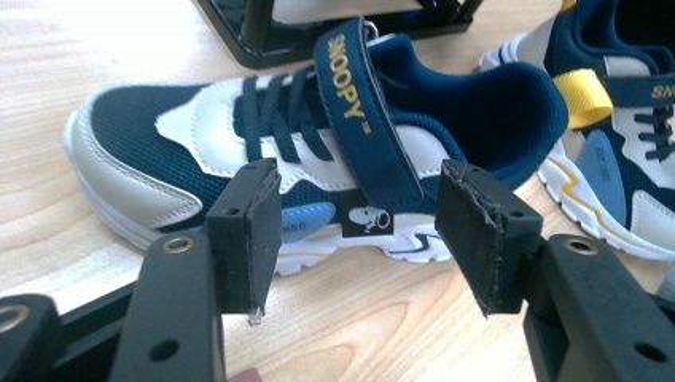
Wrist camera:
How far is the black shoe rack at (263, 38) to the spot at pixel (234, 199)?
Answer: 18.0 centimeters
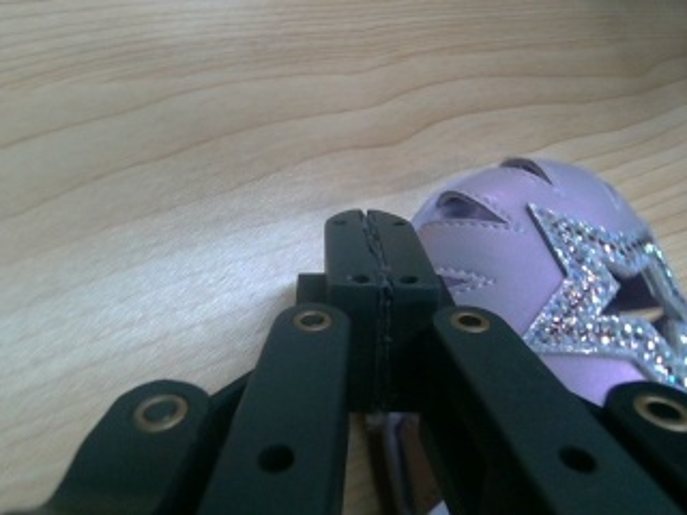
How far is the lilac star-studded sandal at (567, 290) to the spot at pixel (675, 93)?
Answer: 17.1 centimeters
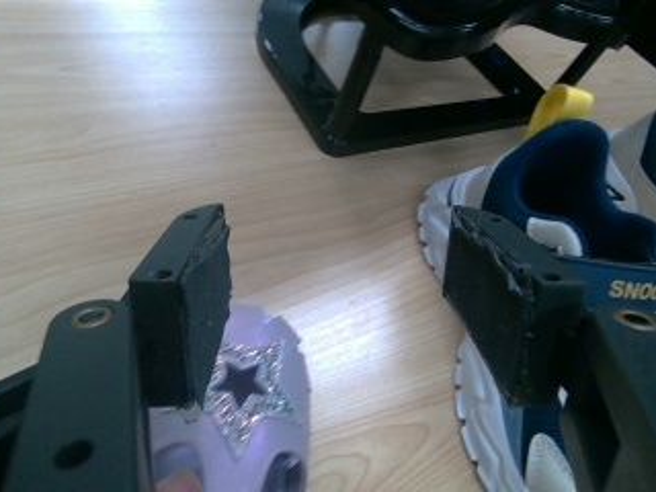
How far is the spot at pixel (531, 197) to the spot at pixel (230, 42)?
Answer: 26.7 centimeters
